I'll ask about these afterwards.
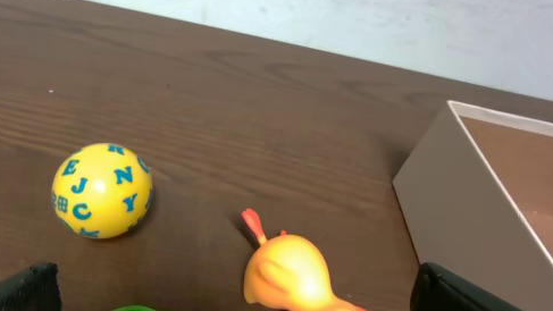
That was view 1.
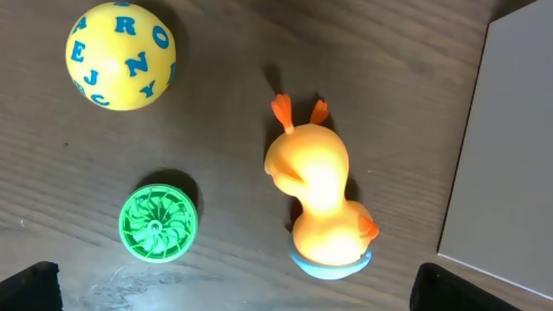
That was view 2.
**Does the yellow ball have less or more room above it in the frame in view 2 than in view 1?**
less

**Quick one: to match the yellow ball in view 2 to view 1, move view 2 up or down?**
down

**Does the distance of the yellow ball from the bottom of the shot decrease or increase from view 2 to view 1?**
decrease

